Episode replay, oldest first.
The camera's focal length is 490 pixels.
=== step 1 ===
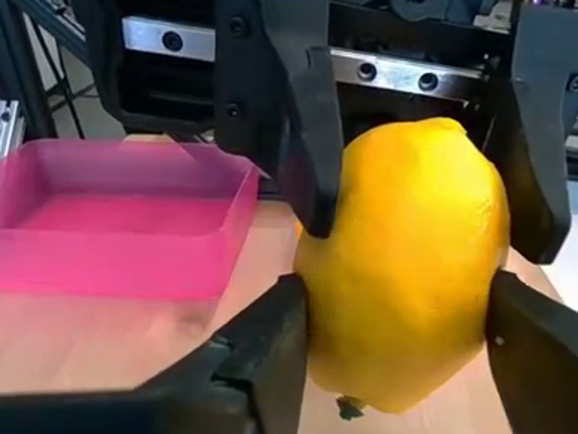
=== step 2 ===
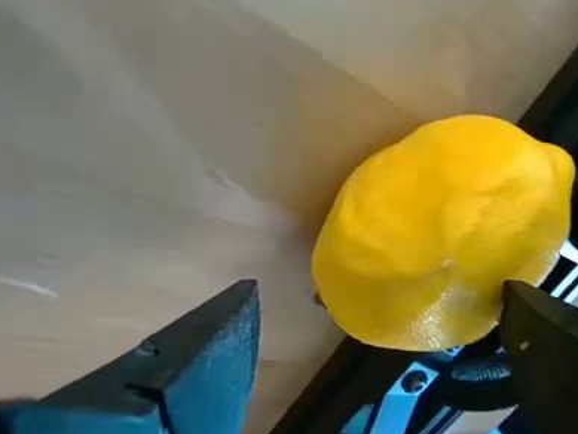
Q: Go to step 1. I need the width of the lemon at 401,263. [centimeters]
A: 4.2
